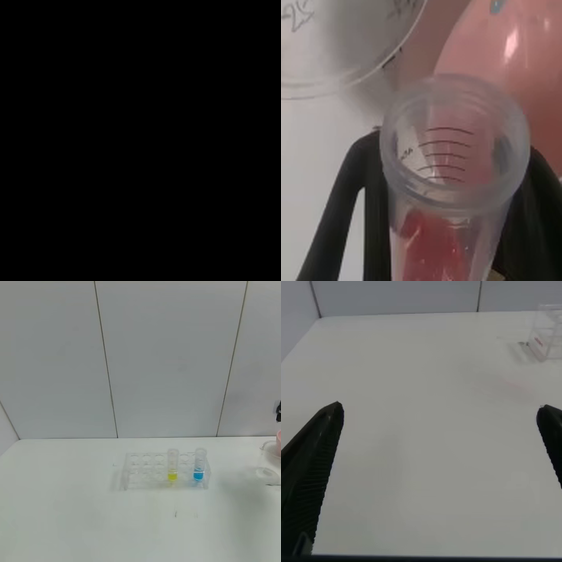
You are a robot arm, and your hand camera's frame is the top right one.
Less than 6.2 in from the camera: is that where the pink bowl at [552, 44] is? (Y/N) N.
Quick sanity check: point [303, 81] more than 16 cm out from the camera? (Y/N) Y.
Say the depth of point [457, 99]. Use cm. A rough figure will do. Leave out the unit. 12
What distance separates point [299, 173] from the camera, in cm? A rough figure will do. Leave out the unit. 28
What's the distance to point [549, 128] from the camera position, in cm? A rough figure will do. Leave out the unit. 31
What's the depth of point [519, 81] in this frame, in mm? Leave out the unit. 312
